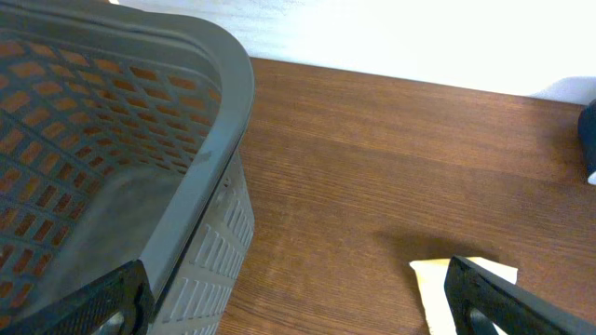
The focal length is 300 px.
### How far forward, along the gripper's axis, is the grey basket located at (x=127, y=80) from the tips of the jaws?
Approximately 0.201 m.

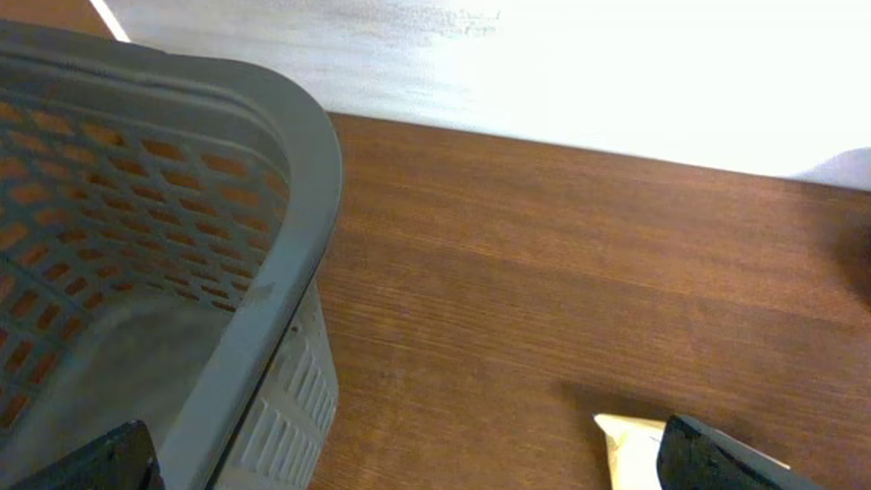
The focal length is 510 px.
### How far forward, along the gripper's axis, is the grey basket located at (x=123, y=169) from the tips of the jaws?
Approximately 0.214 m.

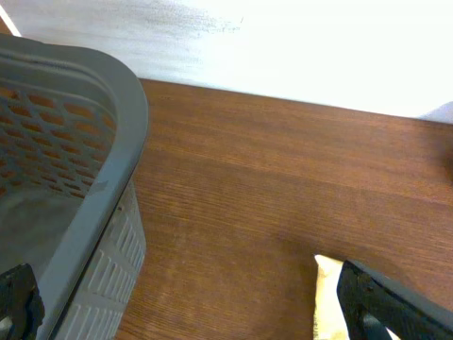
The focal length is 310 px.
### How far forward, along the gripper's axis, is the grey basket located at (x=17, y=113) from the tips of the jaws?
Approximately 0.219 m.

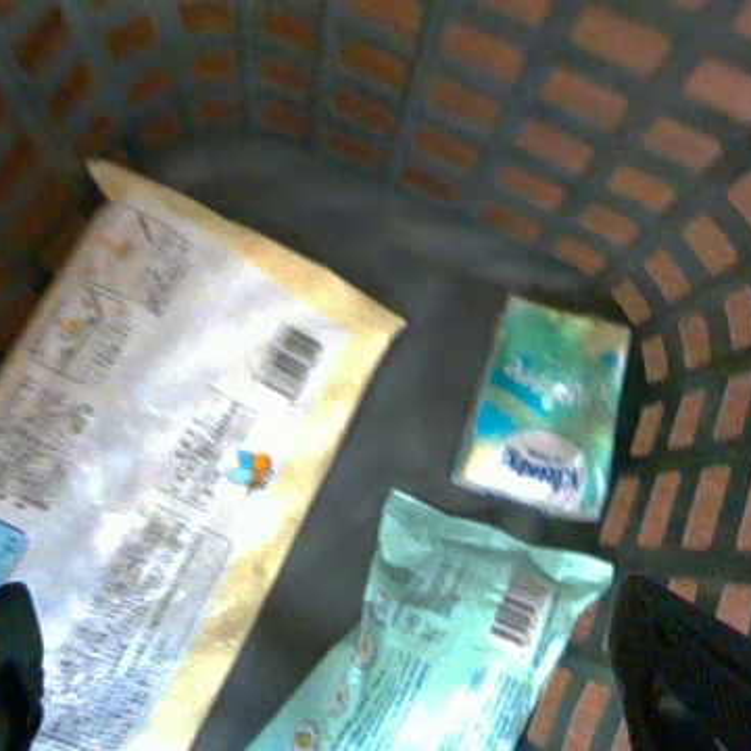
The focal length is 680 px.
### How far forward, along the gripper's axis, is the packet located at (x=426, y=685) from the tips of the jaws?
Approximately 0.084 m.

